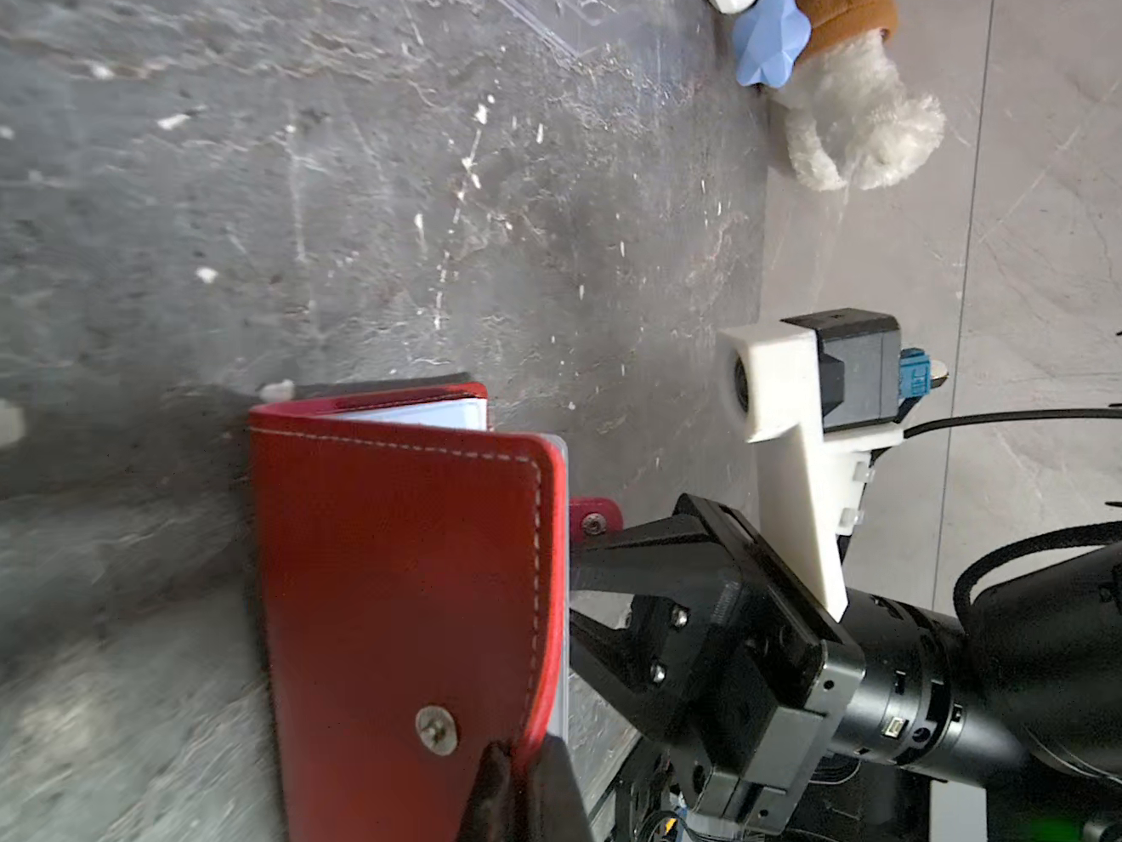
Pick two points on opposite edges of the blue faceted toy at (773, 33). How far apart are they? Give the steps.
True size ≈ 4.6 cm
Opposite edges: (738, 16), (802, 48)
Size in the image = √((802 - 738)² + (48 - 16)²) = 72 px
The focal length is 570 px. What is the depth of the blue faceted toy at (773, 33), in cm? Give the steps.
Depth = focal length · true size / size in the image = 570 · 4.6 / 72 = 36.4 cm
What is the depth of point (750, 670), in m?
0.177
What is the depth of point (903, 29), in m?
0.558
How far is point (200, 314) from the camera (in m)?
0.114
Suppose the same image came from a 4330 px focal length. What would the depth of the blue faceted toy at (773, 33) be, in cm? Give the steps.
Depth = focal length · true size / size in the image = 4330 · 4.6 / 72 = 276.6 cm
